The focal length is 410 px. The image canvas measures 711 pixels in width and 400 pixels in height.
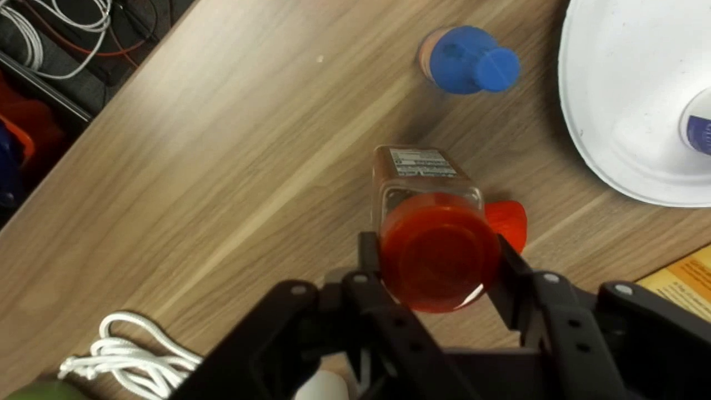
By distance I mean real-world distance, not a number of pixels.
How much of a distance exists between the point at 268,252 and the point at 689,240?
32.8 centimetres

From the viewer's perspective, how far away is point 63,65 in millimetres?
1301

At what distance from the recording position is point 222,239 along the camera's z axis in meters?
0.313

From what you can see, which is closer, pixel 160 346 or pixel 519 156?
pixel 519 156

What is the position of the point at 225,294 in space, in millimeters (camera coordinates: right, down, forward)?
(-108, 76, 334)

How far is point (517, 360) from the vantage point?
93 mm

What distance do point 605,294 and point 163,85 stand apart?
0.268 meters

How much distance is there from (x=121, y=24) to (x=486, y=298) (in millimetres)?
1385

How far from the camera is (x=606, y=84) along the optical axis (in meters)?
0.266

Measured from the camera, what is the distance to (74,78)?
131.9cm

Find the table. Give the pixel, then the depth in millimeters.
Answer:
(171, 105), 271 millimeters

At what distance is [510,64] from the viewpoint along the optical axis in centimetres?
15.7

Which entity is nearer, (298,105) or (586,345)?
(586,345)

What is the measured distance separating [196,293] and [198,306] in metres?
0.013

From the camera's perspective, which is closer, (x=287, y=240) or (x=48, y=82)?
(x=287, y=240)

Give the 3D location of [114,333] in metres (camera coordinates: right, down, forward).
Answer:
(-0.209, 0.113, 0.350)

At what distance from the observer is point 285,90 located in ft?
0.878

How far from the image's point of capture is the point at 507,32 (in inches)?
10.01
